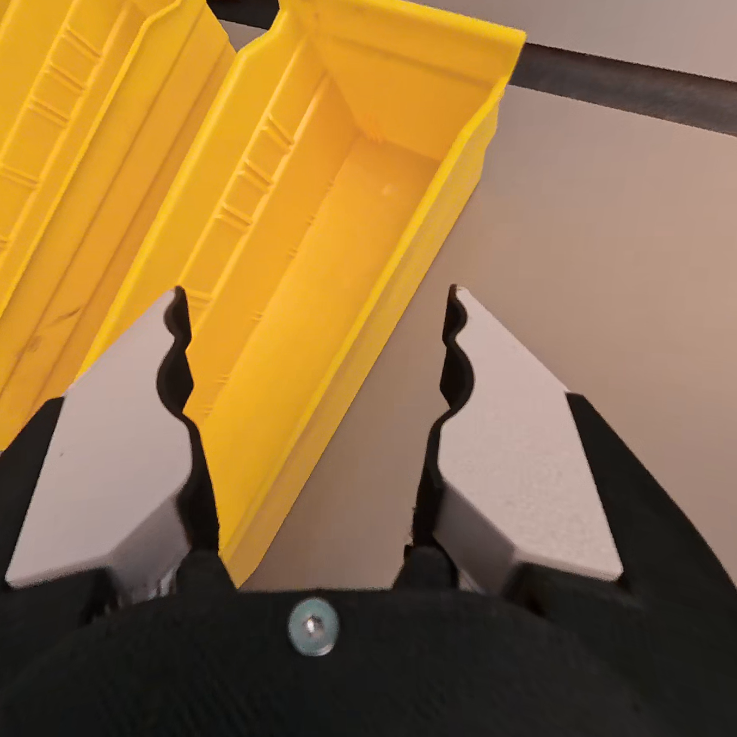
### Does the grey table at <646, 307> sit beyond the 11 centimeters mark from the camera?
Yes.

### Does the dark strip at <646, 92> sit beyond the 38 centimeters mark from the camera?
No.

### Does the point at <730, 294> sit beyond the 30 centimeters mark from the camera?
No.

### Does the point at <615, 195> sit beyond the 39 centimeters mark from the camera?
No.

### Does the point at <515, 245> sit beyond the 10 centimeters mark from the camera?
Yes.

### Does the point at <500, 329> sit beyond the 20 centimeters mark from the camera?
No.

